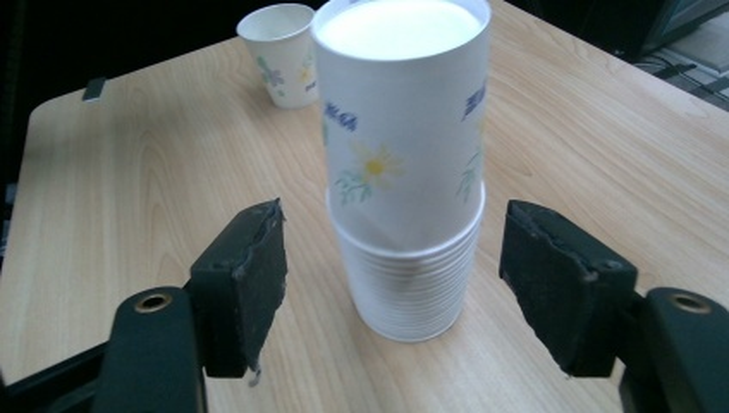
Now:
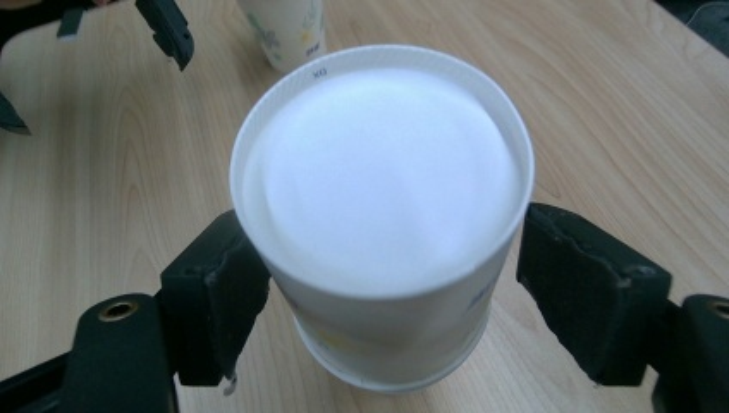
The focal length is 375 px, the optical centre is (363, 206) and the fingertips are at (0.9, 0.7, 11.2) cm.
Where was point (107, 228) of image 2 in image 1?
[134, 240]
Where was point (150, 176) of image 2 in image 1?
[172, 195]
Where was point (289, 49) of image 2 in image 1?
[292, 85]
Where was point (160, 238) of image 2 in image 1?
[185, 242]
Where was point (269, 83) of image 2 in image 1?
[274, 116]
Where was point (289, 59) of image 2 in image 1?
[291, 95]
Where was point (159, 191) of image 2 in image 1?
[181, 206]
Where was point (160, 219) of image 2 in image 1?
[184, 227]
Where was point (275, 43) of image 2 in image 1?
[280, 81]
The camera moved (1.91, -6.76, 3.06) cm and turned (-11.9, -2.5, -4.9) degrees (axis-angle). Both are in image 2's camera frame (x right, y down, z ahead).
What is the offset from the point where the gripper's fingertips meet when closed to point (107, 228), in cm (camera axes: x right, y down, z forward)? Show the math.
Match in image 1: (134, 240)
Lens distortion: small
Without the rotation = (134, 240) rotated by (11.9, 2.5, 4.9) degrees = (155, 143)
Shift in y = 143 - 228 = -85 px
Pixels from centre = 143 - 206 = -63 px
Depth = (focal length * move down - pixels from centre * move ahead) / shift = (375 * (-6.76) - (-63) * 3.06) / (-85) = (-2535 - (-192.78)) / (-85) = -2342.22 / (-85) = 27.6 cm
Right of the camera: about -19.0 cm
Down from the camera: about 1.6 cm
From the fingertips = (right, down, depth) - fingertips = (-19.0, 1.6, 27.6) - (0.9, 0.7, 11.2) = (-19.9, 0.9, 16.4) cm
Between the fingers? no
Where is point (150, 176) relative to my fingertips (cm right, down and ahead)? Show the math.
Match in image 1: (172, 195)
Lens distortion: small
Without the rotation = (172, 195) rotated by (11.9, 2.5, 4.9) degrees = (191, 101)
Shift in y = 101 - 176 = -75 px
Pixels from centre = 101 - 206 = -105 px
Depth = (focal length * move down - pixels from centre * move ahead) / shift = (375 * (-6.76) - (-105) * 3.06) / (-75) = (-2535 - (-321.3)) / (-75) = -2213.7 / (-75) = 29.5 cm
Right of the camera: about -16.9 cm
Down from the camera: about -2.4 cm
From the fingertips = (right, down, depth) - fingertips = (-16.9, -2.4, 29.5) - (0.9, 0.7, 11.2) = (-17.8, -3.1, 18.3) cm
Between the fingers? no
